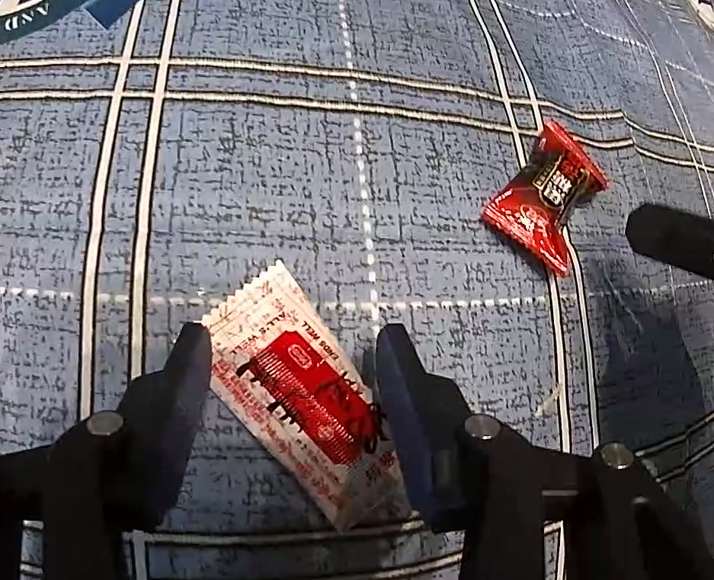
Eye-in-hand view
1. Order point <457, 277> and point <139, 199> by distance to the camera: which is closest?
Point <139, 199>
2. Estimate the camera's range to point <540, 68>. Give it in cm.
19.6 cm
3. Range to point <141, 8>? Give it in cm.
14.2 cm
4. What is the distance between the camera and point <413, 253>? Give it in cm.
15.0 cm
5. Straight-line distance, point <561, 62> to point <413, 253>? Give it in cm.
14.4 cm
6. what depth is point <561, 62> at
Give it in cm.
20.4 cm
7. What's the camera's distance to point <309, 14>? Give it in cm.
16.4 cm
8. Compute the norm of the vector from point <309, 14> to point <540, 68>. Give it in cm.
11.4 cm
